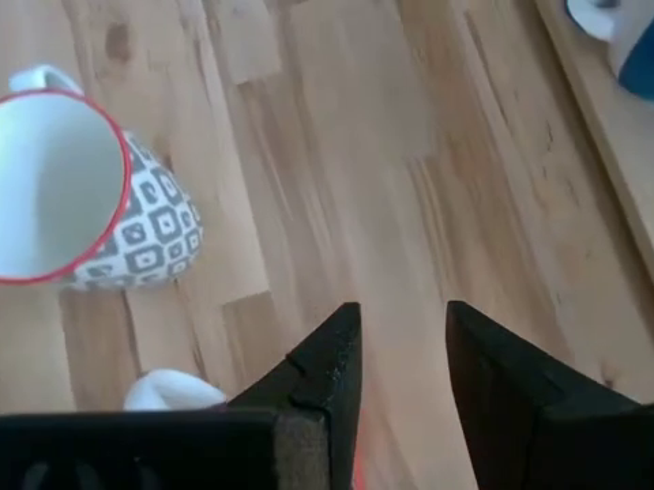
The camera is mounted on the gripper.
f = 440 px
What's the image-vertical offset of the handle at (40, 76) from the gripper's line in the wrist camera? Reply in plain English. According to the wrist camera, the handle at (40, 76) sits relative to the claw's center line at 59 mm up.
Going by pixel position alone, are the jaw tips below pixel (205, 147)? Yes.
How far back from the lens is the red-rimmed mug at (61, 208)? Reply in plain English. Judging by eye, the red-rimmed mug at (61, 208) is 191 mm from the camera.
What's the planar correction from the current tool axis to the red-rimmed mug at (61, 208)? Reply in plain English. Centering the claw on the red-rimmed mug at (61, 208) means moving it 143 mm left and 5 mm up.
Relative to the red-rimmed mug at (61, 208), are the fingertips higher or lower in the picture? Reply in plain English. In the picture, the fingertips appear lower than the red-rimmed mug at (61, 208).
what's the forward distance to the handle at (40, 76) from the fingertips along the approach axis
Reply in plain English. Projected onto the approach axis, the distance from the fingertips to the handle at (40, 76) comes to 121 mm.
